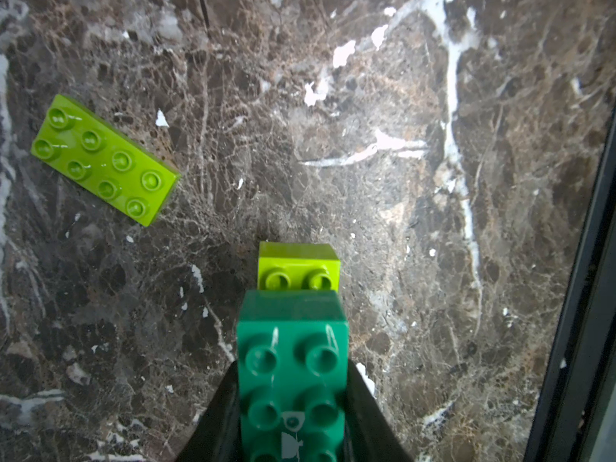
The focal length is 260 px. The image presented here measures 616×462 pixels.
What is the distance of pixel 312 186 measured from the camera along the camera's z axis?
0.150m

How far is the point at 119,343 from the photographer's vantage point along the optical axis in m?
0.158

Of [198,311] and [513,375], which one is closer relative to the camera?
[198,311]

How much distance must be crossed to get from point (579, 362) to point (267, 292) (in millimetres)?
260

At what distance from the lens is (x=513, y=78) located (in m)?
0.152

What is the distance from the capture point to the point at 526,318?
0.198 metres

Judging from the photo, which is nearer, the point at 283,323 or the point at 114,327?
the point at 283,323

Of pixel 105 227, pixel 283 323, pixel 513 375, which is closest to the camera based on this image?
pixel 283 323

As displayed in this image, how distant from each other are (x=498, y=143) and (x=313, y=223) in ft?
0.381

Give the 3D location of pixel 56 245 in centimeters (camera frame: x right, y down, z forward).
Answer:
(-14.5, 0.8, 13.7)

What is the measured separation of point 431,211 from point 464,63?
7.7cm

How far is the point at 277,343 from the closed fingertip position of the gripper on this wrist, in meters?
0.030

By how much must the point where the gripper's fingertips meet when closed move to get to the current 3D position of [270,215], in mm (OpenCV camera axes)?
(-14, -57, 55)

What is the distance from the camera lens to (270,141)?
0.140 meters

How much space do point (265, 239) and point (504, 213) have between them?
149 mm

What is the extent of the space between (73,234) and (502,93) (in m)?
0.253

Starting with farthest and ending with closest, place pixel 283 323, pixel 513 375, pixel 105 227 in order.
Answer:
pixel 513 375 > pixel 105 227 > pixel 283 323

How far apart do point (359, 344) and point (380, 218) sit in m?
0.083

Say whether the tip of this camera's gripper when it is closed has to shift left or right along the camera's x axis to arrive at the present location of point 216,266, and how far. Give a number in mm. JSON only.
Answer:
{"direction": "left", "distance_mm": 48}

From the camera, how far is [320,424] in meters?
0.075

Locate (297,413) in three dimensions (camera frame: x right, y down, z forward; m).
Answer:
(-0.003, 0.048, 0.075)

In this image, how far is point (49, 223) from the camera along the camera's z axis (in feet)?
0.438

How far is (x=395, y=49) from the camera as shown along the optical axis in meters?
0.138

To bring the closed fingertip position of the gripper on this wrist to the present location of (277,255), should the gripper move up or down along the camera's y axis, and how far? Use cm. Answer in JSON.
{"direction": "up", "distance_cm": 3.9}

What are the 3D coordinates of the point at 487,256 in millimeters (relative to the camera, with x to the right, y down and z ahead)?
(115, 15, 179)

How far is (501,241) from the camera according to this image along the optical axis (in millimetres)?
178

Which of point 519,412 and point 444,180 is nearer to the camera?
point 444,180
